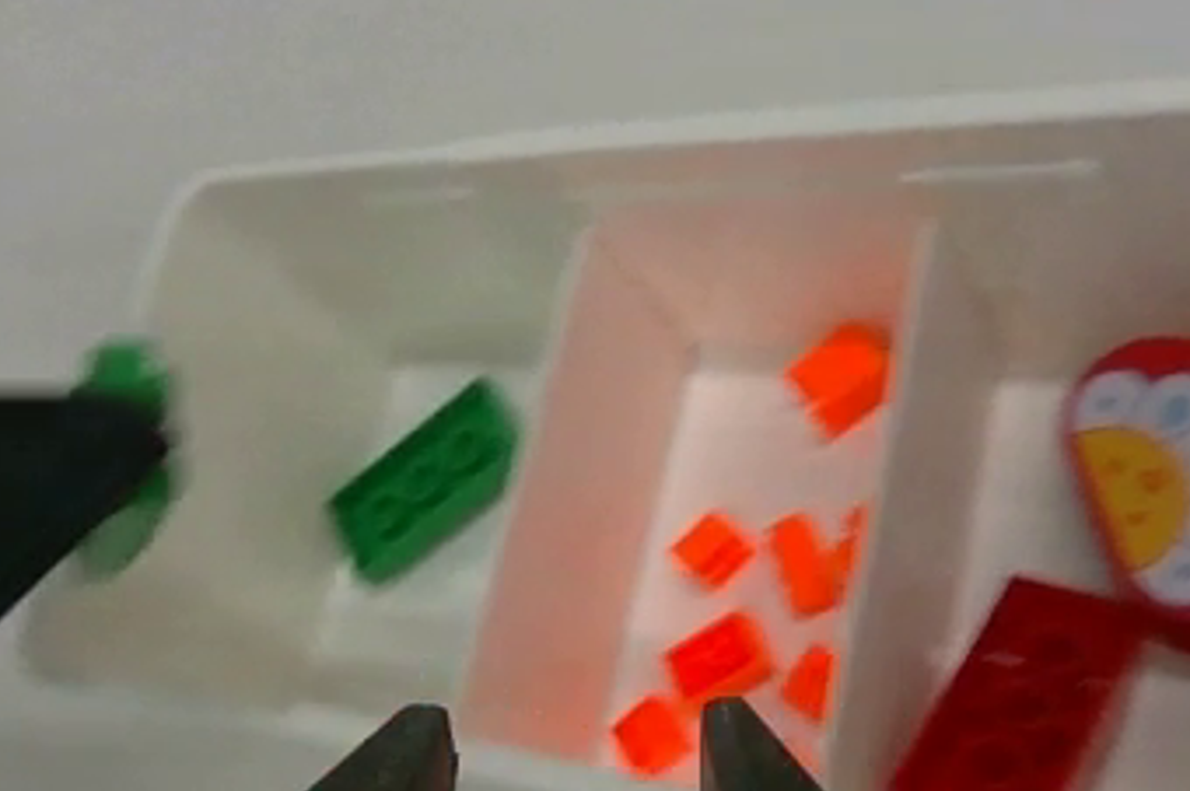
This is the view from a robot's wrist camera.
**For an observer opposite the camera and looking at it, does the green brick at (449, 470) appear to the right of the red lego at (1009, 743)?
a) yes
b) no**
a

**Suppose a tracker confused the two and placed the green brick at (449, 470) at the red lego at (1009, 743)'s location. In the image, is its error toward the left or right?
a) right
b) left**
a

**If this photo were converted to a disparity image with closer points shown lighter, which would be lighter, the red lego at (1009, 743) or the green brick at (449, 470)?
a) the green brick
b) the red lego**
b

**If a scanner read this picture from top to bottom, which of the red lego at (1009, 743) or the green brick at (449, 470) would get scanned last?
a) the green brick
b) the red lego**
b

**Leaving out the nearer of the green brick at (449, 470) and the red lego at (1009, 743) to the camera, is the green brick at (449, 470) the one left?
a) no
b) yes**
b

